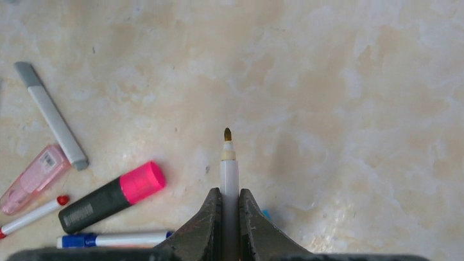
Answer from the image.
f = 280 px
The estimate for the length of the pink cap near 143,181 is 3.6 centimetres.
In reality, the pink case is 2.4 centimetres wide.
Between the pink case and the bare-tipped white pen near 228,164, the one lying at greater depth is the pink case.
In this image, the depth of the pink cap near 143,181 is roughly 22.6 centimetres.
